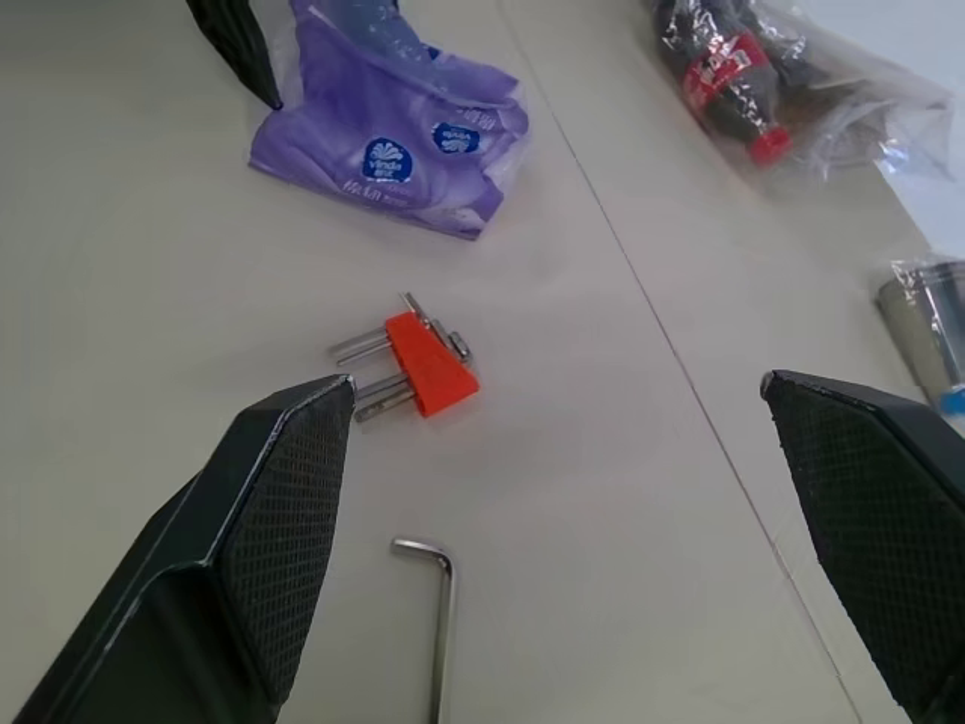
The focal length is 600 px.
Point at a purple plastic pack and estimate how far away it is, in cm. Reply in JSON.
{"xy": [410, 131], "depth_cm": 29.2}
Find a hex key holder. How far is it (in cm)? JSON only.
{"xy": [403, 546], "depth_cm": 23.4}
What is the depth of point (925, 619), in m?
0.065
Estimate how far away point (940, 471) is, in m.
0.064
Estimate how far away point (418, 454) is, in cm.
25.5
